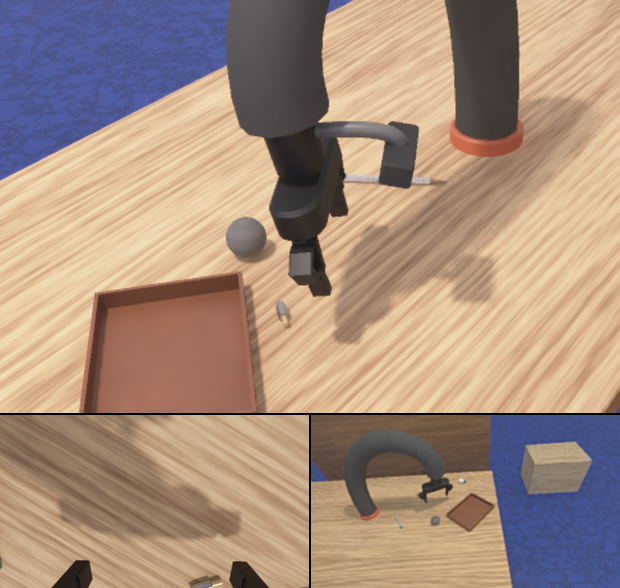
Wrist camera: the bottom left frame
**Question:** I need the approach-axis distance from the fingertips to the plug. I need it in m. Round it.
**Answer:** 0.03 m

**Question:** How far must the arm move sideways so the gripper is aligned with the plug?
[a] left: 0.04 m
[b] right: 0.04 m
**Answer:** [b]

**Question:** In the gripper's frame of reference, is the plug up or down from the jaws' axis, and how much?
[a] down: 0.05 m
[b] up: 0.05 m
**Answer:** [a]

